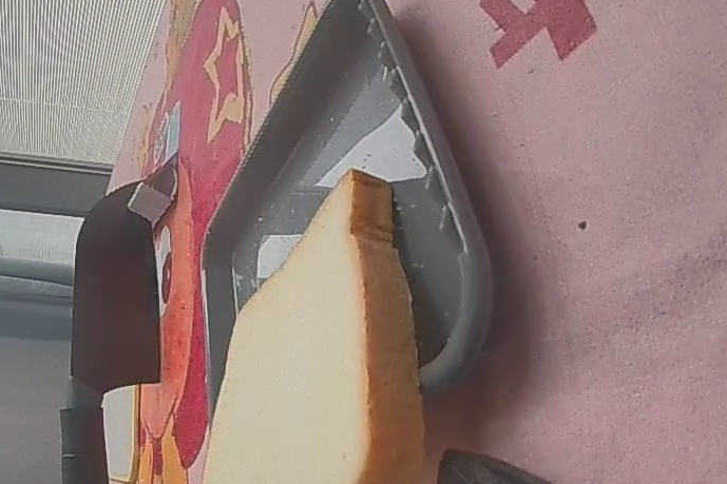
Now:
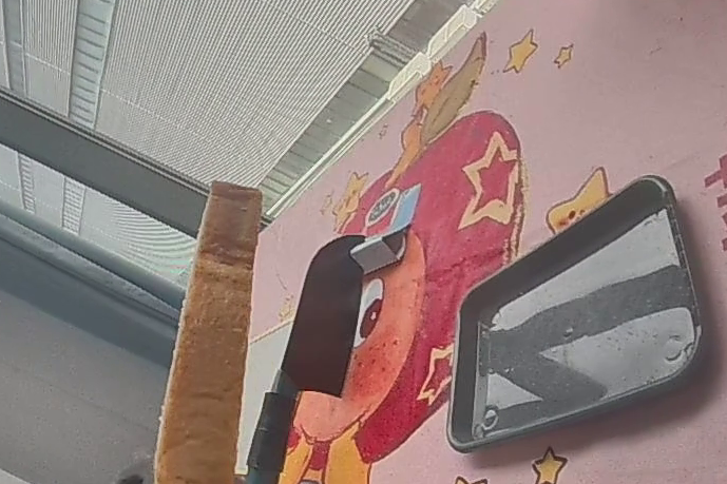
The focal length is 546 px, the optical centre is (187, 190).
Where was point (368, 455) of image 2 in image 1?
[184, 456]
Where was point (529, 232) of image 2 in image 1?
[256, 125]
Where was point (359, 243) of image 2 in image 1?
[132, 192]
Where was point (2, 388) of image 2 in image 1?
out of view
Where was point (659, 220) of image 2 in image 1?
[386, 50]
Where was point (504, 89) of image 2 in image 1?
out of view
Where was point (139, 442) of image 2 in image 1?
hidden
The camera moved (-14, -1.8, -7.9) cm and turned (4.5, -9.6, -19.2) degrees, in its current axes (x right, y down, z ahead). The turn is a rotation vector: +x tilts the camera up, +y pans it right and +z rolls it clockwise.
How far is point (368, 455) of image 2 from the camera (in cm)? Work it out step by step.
In image 1: (184, 456)
Lens distortion: too large to triangulate
Estimated depth ≈ 36.1 cm
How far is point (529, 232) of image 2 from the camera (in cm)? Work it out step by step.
In image 1: (256, 125)
Lens distortion: too large to triangulate
Estimated depth ≈ 30.8 cm
